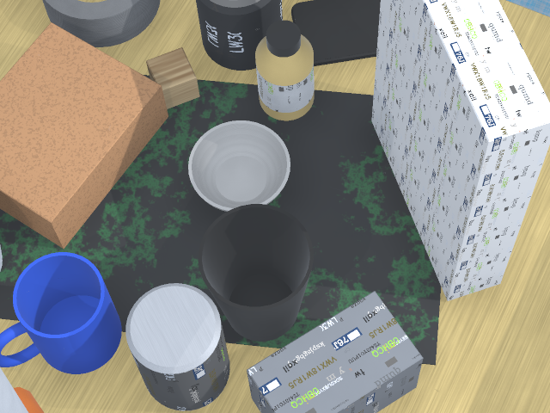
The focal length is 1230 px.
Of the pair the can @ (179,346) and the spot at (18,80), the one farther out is the spot at (18,80).
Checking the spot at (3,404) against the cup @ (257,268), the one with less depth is the spot at (3,404).
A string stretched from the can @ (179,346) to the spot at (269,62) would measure 27.8 cm.
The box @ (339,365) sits 95.6 cm from the camera.
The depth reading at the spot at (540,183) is 110.7 cm.
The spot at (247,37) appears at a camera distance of 111.2 cm.
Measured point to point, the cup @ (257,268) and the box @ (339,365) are 14.5 cm apart.
